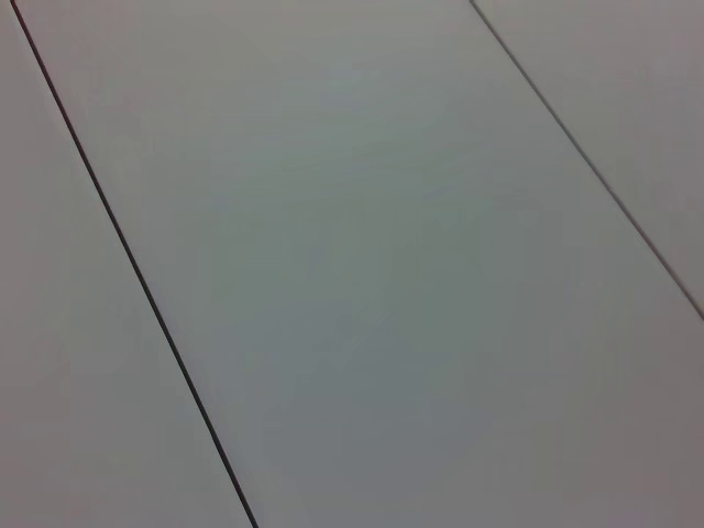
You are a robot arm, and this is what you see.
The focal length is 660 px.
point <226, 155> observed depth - 20.9 in
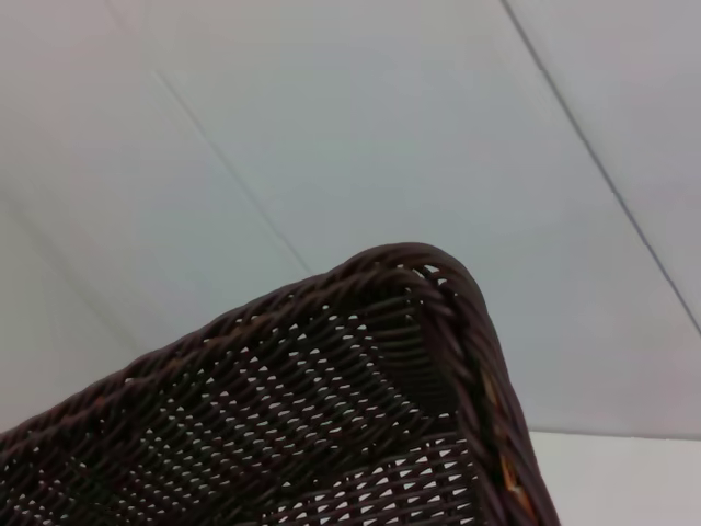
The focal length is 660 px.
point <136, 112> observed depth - 29.8 in
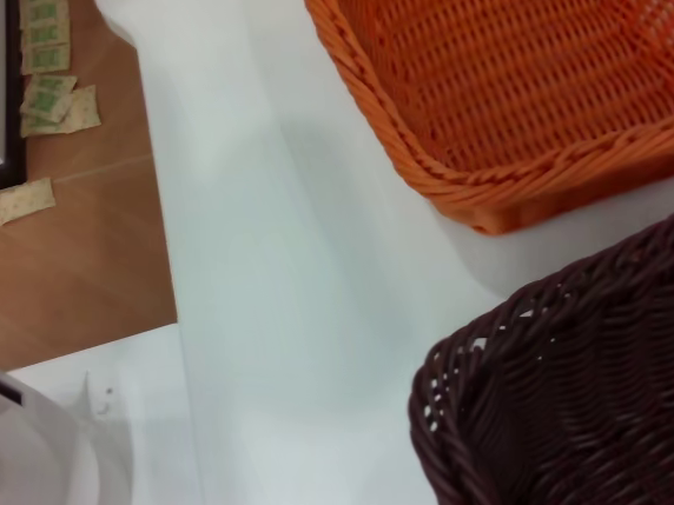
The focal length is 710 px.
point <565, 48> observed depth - 15.5 in
